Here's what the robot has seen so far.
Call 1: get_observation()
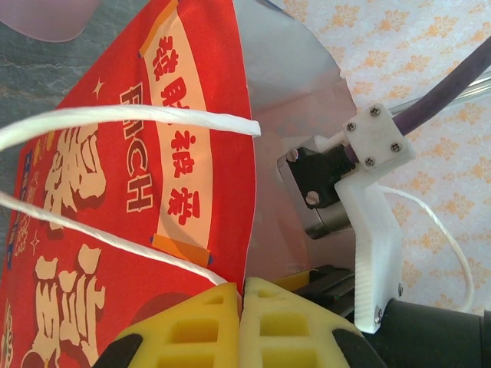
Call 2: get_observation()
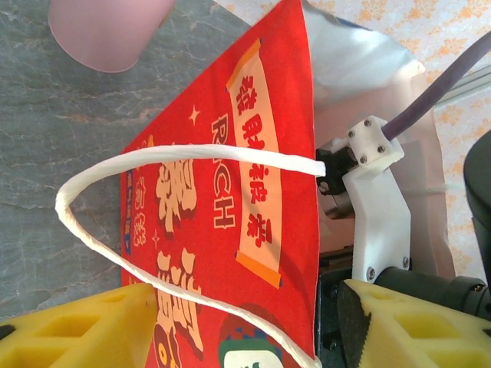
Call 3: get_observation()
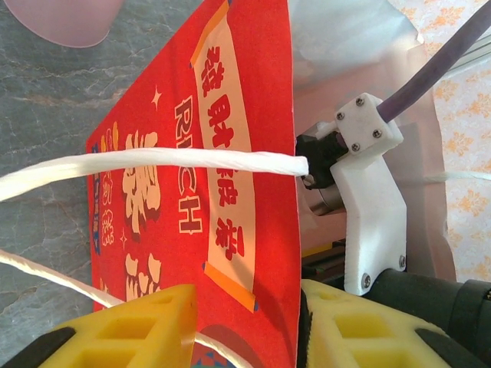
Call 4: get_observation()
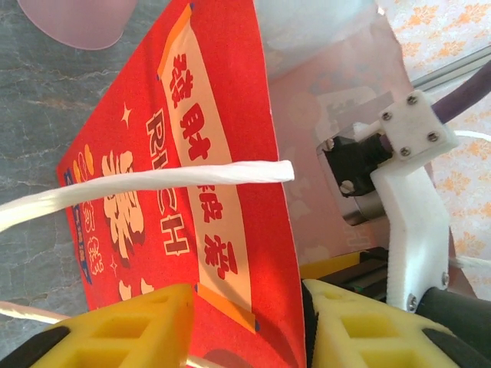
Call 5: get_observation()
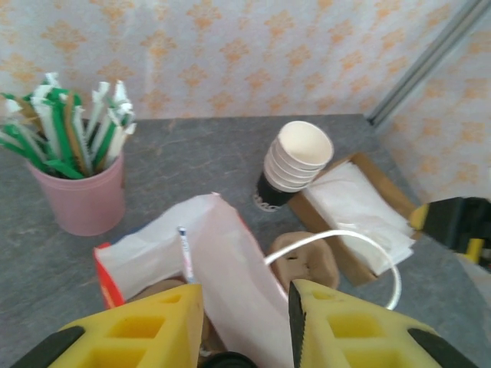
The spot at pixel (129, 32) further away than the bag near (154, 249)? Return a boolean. True
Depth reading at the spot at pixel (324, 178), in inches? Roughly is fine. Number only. 25
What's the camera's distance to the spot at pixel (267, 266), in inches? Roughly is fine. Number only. 9
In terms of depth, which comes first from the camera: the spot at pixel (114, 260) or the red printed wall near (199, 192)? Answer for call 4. red printed wall near (199, 192)
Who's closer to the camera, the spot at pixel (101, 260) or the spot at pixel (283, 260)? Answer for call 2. spot at pixel (283, 260)
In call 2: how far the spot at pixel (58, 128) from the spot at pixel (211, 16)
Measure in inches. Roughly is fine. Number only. 13
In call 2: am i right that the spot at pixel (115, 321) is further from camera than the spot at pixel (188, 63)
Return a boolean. False
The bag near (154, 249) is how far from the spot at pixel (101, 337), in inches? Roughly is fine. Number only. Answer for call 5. 9
